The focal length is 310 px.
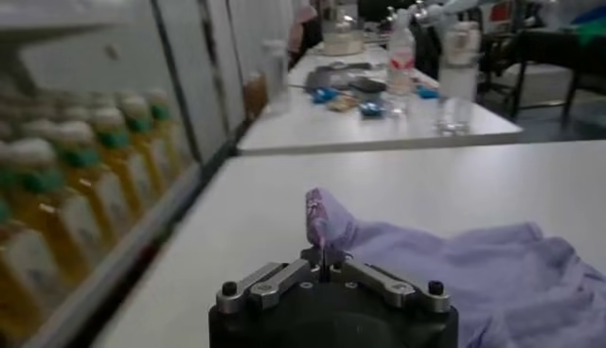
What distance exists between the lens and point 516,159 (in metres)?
0.516

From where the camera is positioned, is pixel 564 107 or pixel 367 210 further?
pixel 564 107

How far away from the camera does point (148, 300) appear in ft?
1.065

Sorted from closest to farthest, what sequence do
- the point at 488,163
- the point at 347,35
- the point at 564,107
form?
1. the point at 488,163
2. the point at 347,35
3. the point at 564,107

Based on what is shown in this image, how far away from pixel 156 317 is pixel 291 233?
17.4 cm

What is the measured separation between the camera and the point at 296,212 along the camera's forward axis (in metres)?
0.441

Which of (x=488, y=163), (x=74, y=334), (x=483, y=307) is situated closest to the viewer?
(x=483, y=307)

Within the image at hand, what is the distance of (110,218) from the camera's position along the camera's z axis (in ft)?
1.582

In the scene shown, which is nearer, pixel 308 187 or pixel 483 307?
pixel 483 307

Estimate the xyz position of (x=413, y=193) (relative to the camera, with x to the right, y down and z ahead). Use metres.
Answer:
(0.158, 0.024, 0.457)

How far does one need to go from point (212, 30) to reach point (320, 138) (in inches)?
12.94

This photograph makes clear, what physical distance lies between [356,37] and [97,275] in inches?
76.24

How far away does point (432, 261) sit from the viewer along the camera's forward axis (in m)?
0.320

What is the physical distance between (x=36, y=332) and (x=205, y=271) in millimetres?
222

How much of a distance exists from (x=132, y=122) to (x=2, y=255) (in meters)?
0.312

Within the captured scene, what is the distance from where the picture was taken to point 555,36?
215.6cm

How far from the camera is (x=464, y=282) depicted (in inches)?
11.64

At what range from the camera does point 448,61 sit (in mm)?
600

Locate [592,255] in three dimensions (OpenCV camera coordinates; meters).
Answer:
(0.297, 0.082, 0.319)

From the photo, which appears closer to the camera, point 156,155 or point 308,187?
point 308,187

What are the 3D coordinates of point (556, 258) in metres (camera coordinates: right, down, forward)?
(0.246, 0.080, 0.302)

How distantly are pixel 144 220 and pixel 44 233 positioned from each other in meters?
0.178

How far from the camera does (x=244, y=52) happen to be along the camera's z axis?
2977 millimetres
